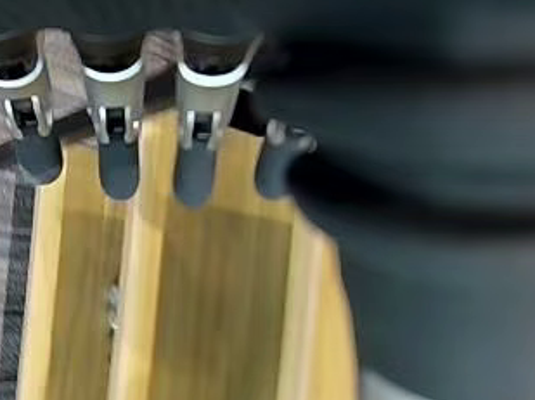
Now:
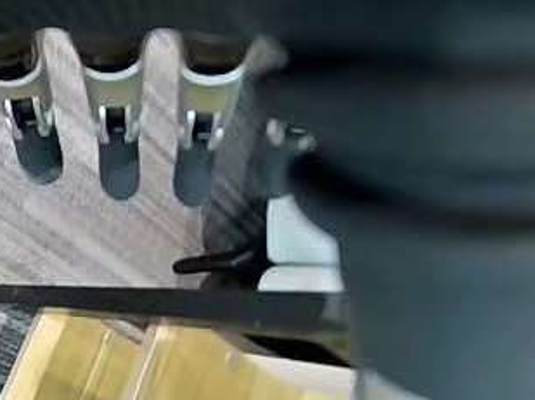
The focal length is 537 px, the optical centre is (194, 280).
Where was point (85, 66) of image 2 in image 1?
on the gripper
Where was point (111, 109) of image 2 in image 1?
on the gripper
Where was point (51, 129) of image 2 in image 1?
on the gripper
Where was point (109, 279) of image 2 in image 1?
hidden
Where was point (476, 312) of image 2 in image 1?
on the gripper
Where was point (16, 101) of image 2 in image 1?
on the gripper
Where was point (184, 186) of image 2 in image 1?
on the gripper
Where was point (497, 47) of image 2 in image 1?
on the gripper
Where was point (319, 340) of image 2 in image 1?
hidden
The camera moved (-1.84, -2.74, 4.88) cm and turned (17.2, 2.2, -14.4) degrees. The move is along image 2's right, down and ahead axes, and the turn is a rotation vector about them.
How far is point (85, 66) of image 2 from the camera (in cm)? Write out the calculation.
Same point in image 1: it moves with the camera, so can't triangulate
Estimated depth ≈ 14.6 cm
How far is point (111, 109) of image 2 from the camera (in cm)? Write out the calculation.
Same point in image 1: it moves with the camera, so can't triangulate
Estimated depth ≈ 16.3 cm
